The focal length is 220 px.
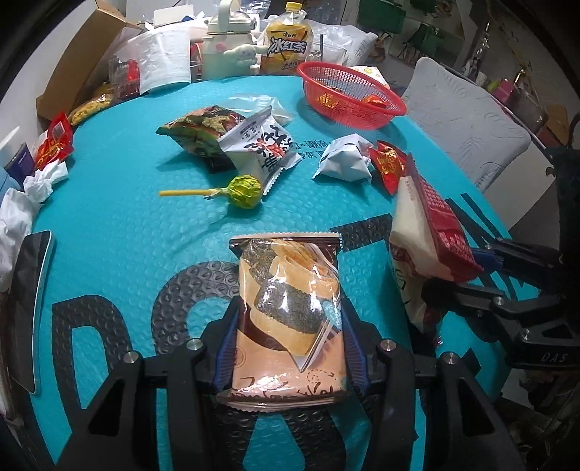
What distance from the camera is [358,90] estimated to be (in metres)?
0.327

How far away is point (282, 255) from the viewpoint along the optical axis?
0.120 metres

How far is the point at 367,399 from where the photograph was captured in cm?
10.6

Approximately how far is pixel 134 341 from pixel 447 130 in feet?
2.599

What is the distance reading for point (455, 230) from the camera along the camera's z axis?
0.304 ft

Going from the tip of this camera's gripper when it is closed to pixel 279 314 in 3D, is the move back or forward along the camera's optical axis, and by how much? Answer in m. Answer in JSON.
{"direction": "back", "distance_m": 0.027}

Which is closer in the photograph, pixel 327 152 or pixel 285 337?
pixel 285 337

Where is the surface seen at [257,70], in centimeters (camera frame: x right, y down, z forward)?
(-6.3, -35.2, 34.2)

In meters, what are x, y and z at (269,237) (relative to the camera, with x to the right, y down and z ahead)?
(-0.011, -0.005, 0.125)

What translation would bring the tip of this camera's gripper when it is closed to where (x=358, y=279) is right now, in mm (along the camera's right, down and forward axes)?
(49, -10, 21)

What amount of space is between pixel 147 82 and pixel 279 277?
0.378 m

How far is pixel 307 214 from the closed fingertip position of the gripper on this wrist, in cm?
7.7

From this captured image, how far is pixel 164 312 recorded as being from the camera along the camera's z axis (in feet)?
0.385

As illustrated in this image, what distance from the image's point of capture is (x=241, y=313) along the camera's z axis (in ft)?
0.333

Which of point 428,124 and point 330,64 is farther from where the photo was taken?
point 428,124

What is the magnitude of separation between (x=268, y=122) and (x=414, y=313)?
0.197 metres

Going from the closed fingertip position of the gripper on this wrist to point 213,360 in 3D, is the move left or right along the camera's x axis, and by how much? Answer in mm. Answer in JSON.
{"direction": "left", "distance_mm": 28}

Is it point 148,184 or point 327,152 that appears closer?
point 148,184

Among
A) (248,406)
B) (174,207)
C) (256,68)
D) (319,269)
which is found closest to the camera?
(248,406)

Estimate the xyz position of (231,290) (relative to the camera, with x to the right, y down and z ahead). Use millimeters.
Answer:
(-36, 28, 133)

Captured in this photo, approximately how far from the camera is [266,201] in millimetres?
177

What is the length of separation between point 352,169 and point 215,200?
123mm

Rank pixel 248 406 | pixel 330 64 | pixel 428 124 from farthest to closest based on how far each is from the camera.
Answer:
pixel 428 124, pixel 330 64, pixel 248 406

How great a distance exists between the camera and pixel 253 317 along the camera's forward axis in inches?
3.97

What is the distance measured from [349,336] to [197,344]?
0.210 ft

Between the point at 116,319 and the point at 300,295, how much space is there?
11.9cm

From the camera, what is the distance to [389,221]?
0.190 meters
